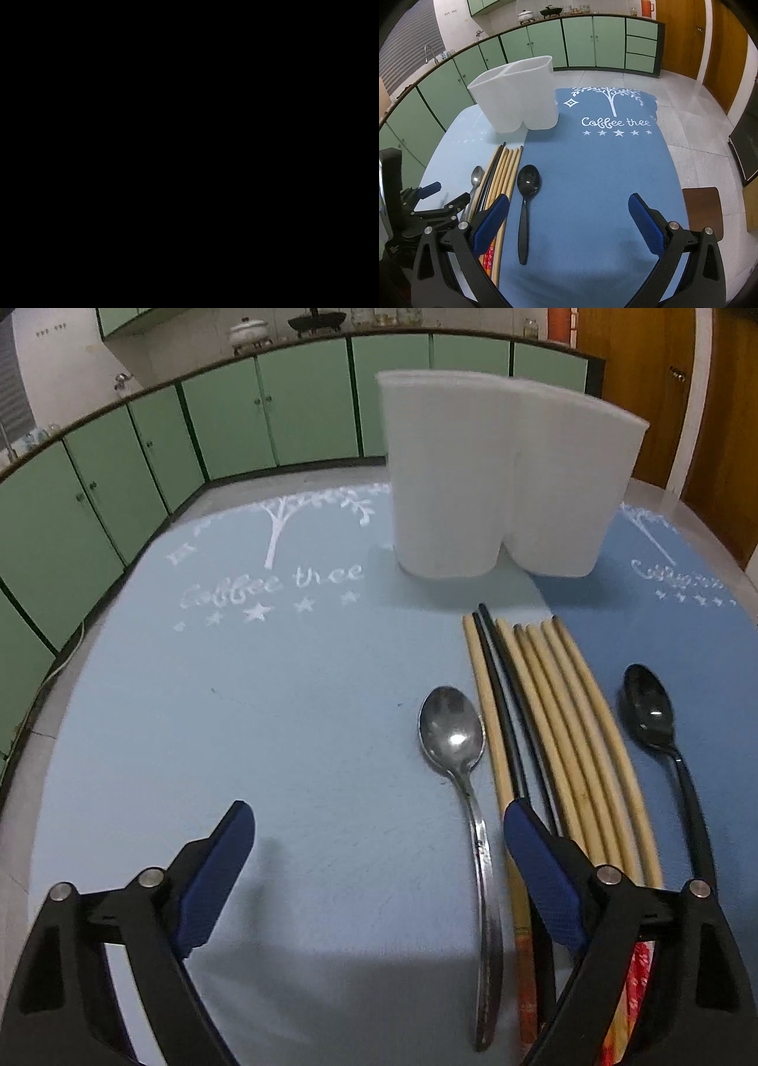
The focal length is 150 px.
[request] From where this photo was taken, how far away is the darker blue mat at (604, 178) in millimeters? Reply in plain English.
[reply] The darker blue mat at (604, 178) sits about 196 mm away.
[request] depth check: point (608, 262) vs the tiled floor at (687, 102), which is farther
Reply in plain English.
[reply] the tiled floor at (687, 102)
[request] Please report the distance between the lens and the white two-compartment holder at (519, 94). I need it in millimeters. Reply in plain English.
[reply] The camera is 207 mm from the white two-compartment holder at (519, 94).
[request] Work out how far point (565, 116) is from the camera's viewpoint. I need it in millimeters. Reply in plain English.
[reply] About 285 mm from the camera.
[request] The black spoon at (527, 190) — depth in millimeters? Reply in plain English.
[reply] Maybe 188 mm.
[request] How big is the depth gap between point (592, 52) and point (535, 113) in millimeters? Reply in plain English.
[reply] Roughly 1190 mm farther from the camera.
